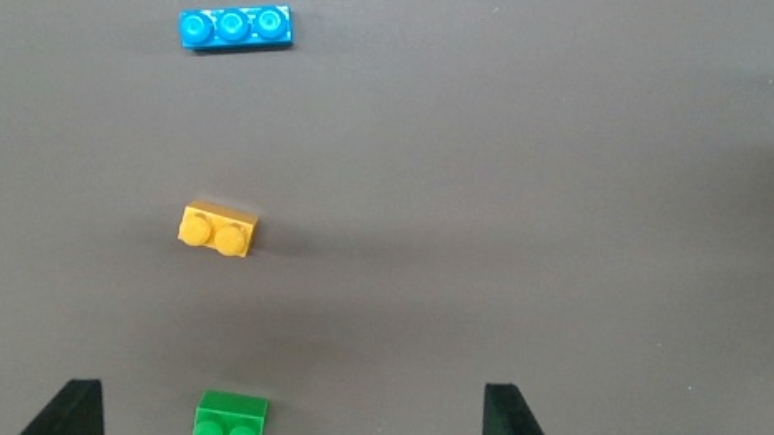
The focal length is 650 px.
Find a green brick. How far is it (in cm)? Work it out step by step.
Location: (231, 422)
Opposite edges: (194, 417), (265, 427)
Span in pixels = sqrt((265 - 194)^2 + (427 - 417)^2) = 72 px
Actual span ≈ 6.5 cm
Depth = focal length * actual span / span in pixels = 650 * 6.5 / 72 = 58.7 cm
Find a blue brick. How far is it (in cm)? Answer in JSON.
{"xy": [236, 29], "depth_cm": 54.0}
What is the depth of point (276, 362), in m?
0.622
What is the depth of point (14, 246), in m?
0.607
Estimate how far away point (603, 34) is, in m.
0.593
